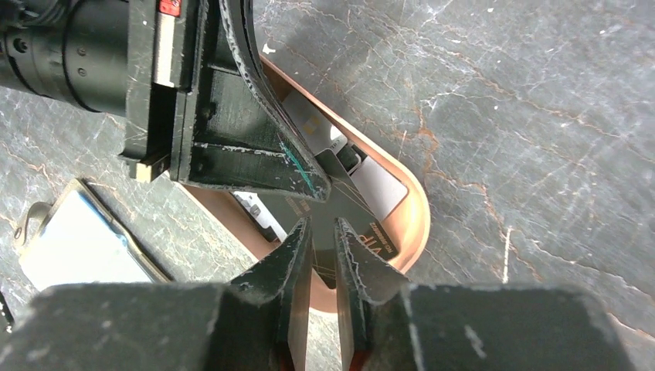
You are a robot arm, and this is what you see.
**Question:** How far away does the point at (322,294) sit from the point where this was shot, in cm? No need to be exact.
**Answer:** 21 centimetres

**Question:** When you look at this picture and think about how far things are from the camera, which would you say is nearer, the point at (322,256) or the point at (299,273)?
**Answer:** the point at (299,273)

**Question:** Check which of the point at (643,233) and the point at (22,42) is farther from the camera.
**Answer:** the point at (643,233)

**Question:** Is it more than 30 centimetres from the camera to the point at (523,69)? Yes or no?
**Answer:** no

